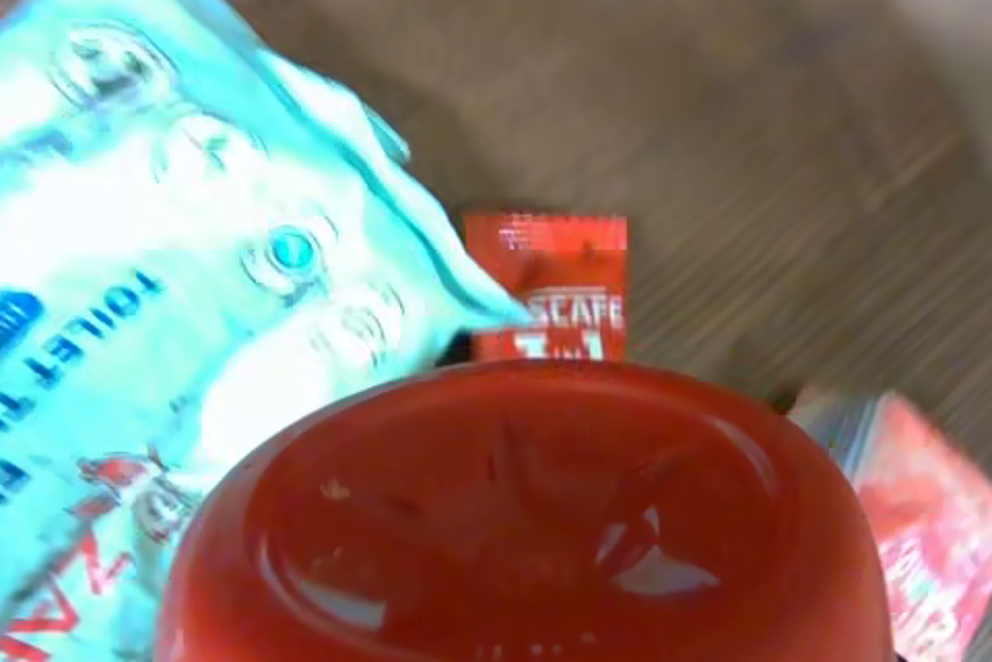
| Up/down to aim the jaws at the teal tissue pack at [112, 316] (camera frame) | up |
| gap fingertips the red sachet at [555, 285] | 2.2 in |
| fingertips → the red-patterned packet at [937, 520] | 3.6 in |
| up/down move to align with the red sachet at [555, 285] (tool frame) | up 1.2 in |
